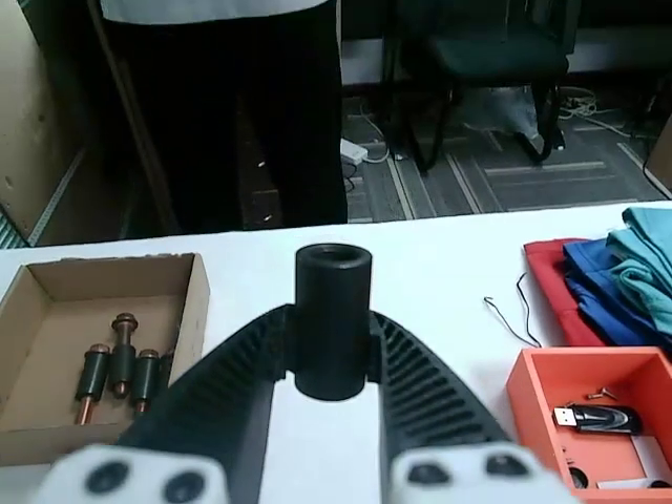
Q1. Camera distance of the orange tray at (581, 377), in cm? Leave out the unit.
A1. 35.8

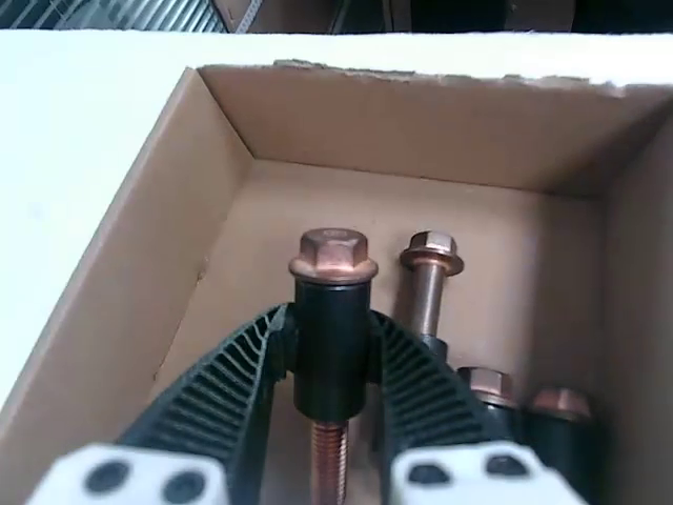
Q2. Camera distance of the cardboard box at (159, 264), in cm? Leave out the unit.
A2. 16.5

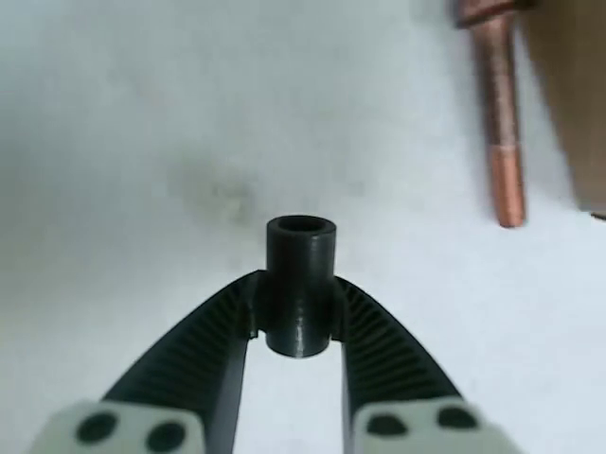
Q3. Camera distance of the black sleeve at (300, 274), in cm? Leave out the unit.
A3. 11.9

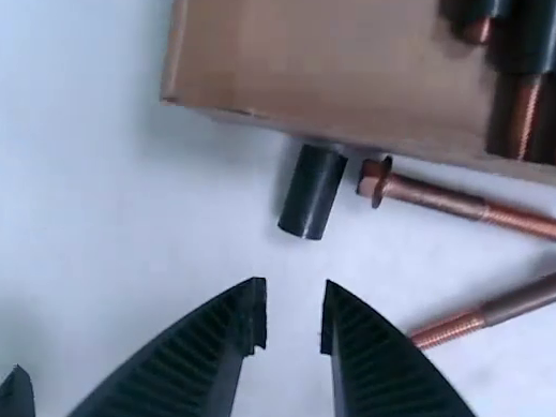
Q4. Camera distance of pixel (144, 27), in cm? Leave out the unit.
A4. 20.3

